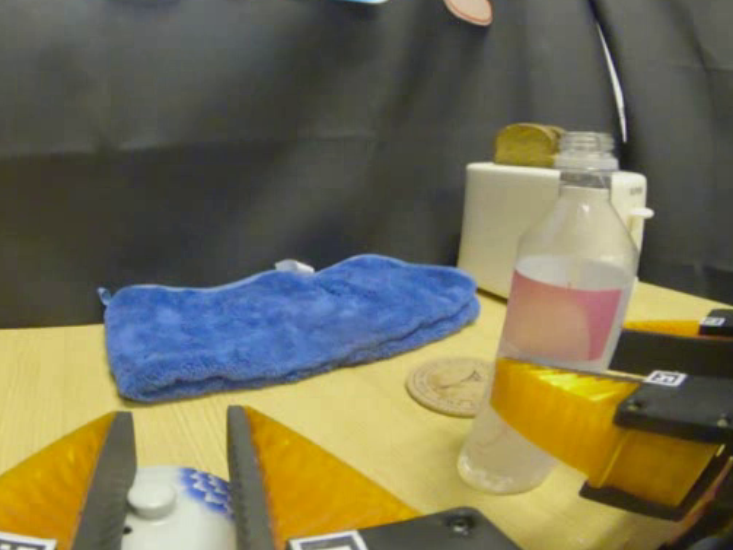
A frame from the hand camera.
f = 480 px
Operator: how about the pink-and-white label seen at (554, 318), is it farther than 10 in from the camera
Answer yes or no.
Robot: No
Operator: Find the distance between the folded blue fluffy towel seen at (287, 320) and the pink-and-white label seen at (554, 318).
Robot: 10.4 in
Operator: Now determine: the round brown coaster seen at (451, 384) or the point at (267, 457), which is farther from the camera?
Robot: The round brown coaster seen at (451, 384)
Operator: How much deeper does the point at (401, 152) sit in the image than the point at (50, 99)?
Robot: 10.5 in
Operator: How much more distant than the folded blue fluffy towel seen at (287, 320) is the point at (245, 270)?
Robot: 3.6 in
Operator: Depth check: is the point at (442, 25) in front of the point at (217, 347) from the camera's point of view? Answer yes or no.
Robot: No
